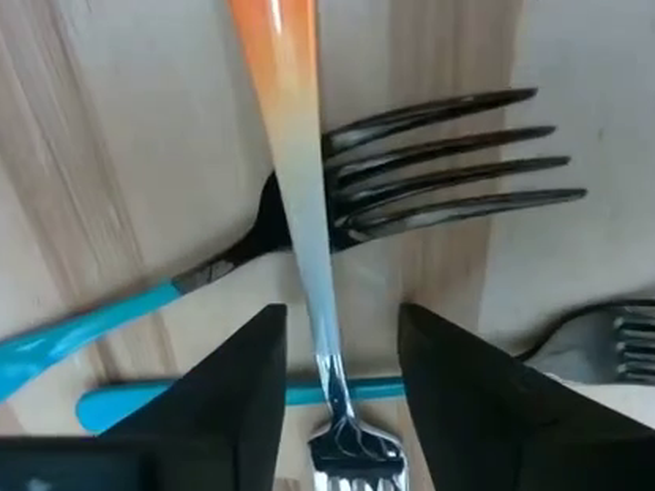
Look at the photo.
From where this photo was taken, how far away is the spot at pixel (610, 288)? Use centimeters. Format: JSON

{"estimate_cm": 10.2}

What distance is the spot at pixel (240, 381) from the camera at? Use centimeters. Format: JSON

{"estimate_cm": 6.9}

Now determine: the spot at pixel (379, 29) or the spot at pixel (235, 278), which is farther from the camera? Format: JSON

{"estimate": "spot at pixel (235, 278)"}

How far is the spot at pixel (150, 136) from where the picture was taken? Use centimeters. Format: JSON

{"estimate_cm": 9.9}

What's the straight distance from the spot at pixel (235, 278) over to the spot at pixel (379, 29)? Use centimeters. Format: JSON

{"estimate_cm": 6.1}

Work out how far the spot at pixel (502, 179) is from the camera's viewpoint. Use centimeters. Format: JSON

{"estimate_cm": 9.3}

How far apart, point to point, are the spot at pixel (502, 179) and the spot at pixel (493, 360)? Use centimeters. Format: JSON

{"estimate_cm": 3.2}

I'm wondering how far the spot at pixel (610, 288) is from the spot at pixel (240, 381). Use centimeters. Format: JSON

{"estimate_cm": 7.5}

